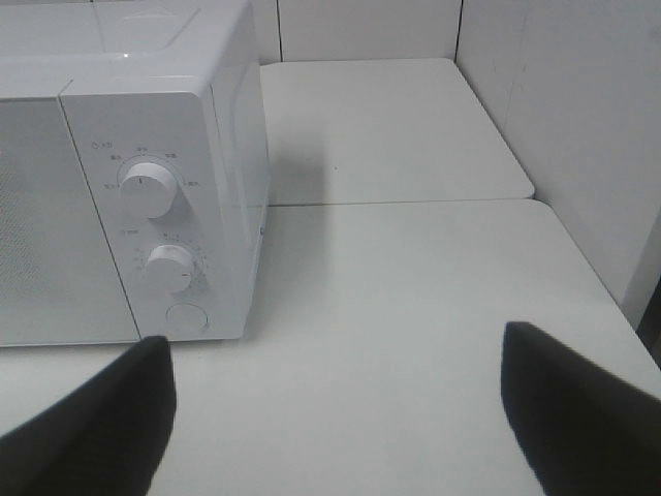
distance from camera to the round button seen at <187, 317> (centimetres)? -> About 45.5 centimetres from the camera.
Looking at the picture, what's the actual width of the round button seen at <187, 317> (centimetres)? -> My estimate is 3.5 centimetres.
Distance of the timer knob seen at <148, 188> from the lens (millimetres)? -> I'd say 361 millimetres.
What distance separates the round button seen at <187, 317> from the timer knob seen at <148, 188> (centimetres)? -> approx 14.2 centimetres
